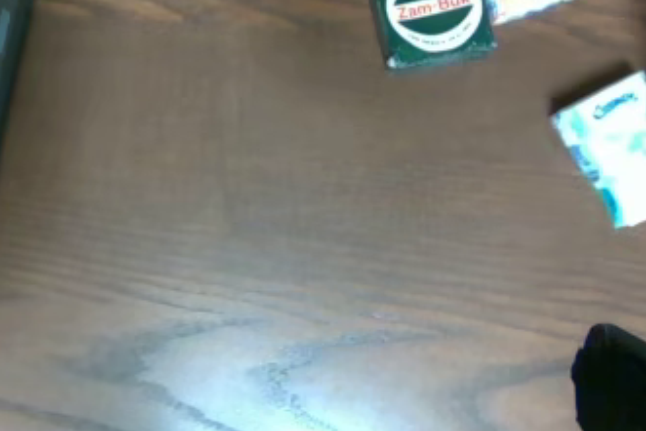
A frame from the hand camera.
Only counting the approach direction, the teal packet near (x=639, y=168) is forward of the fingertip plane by 24 cm.
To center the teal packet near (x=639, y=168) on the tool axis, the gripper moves 21 cm to the right and 10 cm down.
